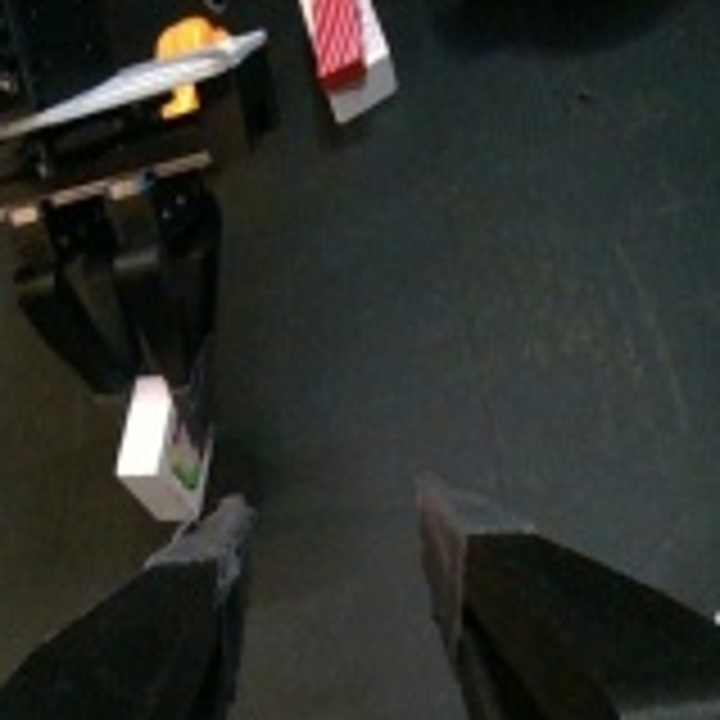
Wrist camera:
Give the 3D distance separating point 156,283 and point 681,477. 20.2cm
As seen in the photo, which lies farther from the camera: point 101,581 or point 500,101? Point 500,101
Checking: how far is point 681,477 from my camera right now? 27.6cm
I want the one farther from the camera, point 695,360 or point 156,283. Point 695,360
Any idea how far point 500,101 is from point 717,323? 14.3cm
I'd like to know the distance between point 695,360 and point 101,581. 27.4cm
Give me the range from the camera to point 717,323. 29.8cm
